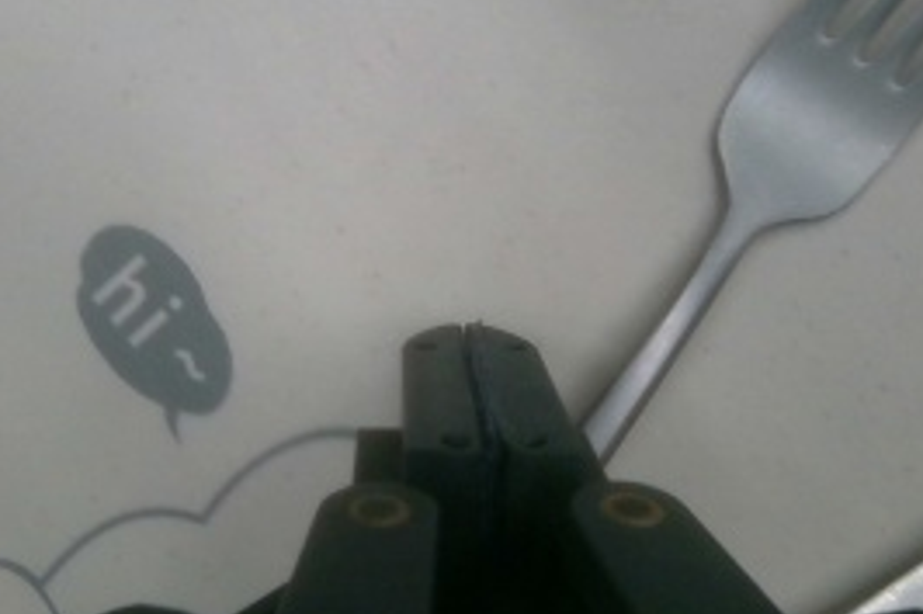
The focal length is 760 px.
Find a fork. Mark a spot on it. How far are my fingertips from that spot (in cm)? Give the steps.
Where the fingertips would meet: pixel (454, 376), depth ≈ 11.2 cm
Fork: pixel (848, 81), depth ≈ 11.0 cm
Ahead = object depth - fingertip depth = 11.0 - 11.2 = -0.2 cm
Right of the fingertips ≈ 5.8 cm
Down from the fingertips ≈ -4.3 cm
Straight-line distance = √(ahead² + right² + down²) = √((-0.2)² + 5.8² + (-4.3)²) = 7.2 cm
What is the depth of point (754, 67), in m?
0.111
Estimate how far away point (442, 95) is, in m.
0.114
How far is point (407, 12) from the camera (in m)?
0.115
